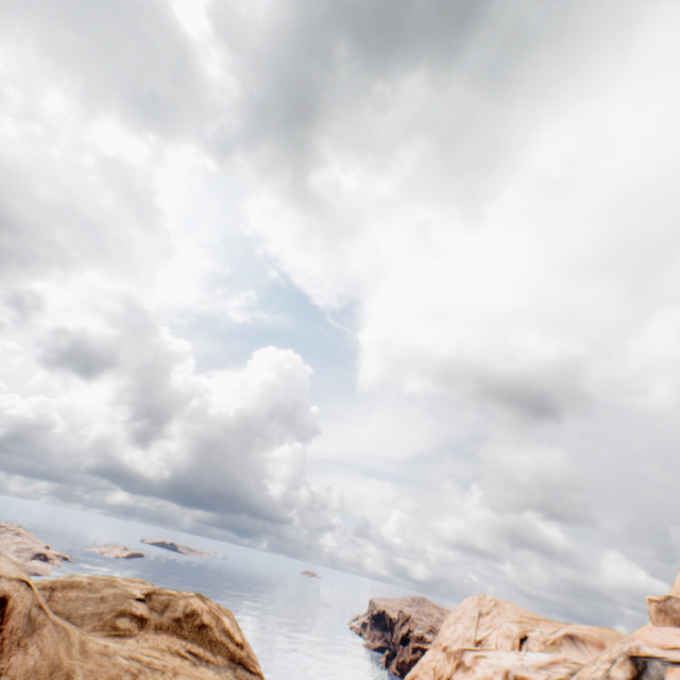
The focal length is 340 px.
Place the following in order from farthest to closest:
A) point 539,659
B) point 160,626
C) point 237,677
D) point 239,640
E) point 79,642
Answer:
point 539,659
point 239,640
point 160,626
point 237,677
point 79,642

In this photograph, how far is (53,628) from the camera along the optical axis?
17.6ft

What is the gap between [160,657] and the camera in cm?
622

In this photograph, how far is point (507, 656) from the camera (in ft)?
73.6

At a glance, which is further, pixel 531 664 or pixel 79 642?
pixel 531 664

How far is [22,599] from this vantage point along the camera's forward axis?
17.2 feet

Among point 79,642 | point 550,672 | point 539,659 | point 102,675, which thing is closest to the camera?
point 102,675

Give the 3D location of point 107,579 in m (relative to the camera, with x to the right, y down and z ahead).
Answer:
(-6.10, 6.30, 8.94)

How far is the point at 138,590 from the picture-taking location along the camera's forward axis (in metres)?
8.52

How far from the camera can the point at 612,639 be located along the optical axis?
1366 inches

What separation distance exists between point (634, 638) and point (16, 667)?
2410cm

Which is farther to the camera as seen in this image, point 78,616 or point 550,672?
point 550,672

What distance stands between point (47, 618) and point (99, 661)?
3.58 ft

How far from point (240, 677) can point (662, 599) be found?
147ft

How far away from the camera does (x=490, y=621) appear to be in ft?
171

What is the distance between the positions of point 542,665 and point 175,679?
84.0ft

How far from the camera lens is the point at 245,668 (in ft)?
24.3

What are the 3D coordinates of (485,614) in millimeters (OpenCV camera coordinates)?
(22901, 43369, 53688)

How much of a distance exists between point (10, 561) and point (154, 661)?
3211 mm

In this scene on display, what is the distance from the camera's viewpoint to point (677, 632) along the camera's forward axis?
1630cm

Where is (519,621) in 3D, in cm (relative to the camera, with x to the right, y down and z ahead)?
(2353, 3694, 4469)

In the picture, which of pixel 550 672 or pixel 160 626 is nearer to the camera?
pixel 160 626

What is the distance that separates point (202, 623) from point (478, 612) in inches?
2569
